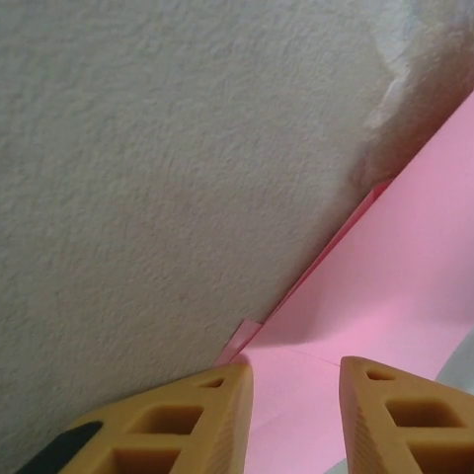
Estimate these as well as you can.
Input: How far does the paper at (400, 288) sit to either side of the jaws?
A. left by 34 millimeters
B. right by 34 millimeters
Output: B.
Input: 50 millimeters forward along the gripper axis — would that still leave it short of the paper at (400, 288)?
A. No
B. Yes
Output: A.
